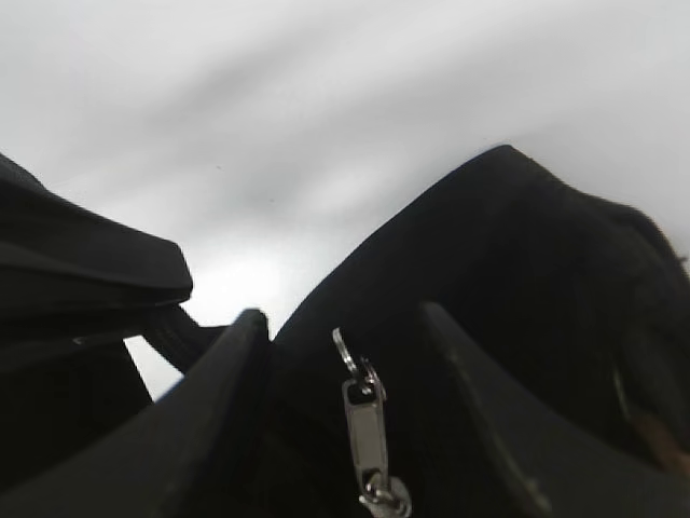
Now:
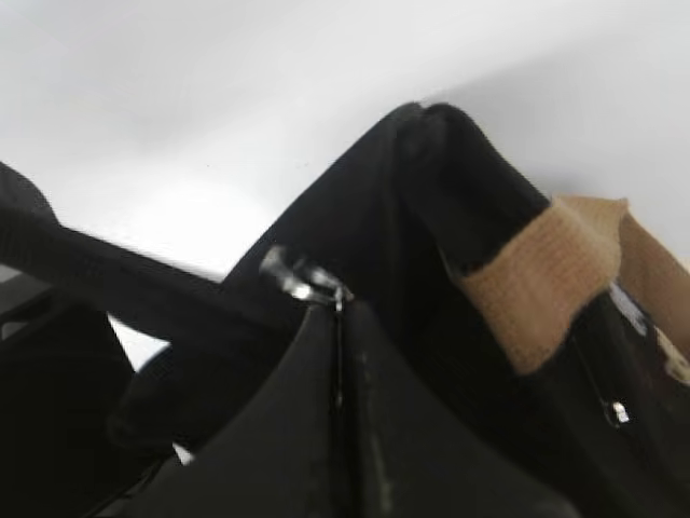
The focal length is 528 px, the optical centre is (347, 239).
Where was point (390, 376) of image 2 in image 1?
on the gripper
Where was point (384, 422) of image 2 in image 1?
on the gripper
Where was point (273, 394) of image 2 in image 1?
on the gripper
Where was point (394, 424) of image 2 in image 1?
on the gripper
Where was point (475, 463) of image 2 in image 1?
on the gripper
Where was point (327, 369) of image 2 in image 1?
on the gripper
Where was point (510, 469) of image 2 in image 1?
on the gripper
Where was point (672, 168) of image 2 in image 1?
out of view
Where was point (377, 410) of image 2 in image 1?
on the gripper
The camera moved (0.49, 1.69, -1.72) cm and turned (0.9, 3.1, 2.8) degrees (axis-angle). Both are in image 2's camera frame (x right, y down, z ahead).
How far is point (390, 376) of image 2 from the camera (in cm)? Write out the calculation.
In image 1: it moves with the camera, so can't triangulate
Depth by eye ≈ 8.7 cm
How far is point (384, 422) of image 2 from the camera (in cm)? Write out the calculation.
In image 1: it moves with the camera, so can't triangulate
Depth by eye ≈ 7.4 cm
